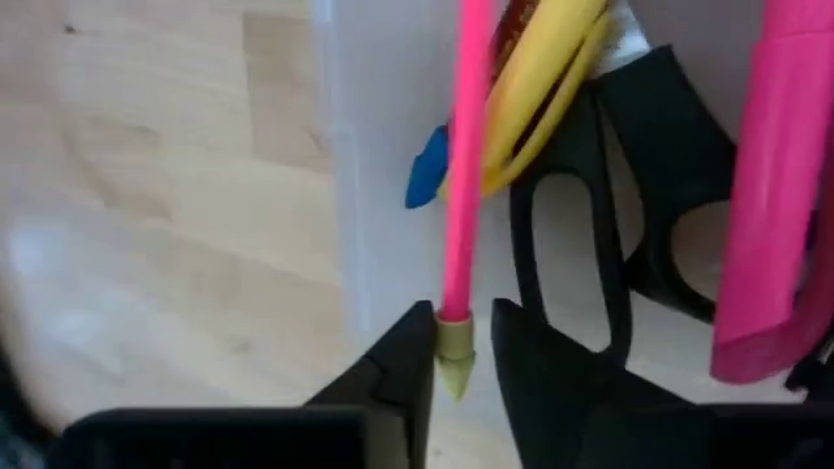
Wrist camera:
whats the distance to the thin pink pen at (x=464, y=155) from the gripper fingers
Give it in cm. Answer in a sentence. The thin pink pen at (x=464, y=155) lies roughly 4.6 cm from the fingertips.
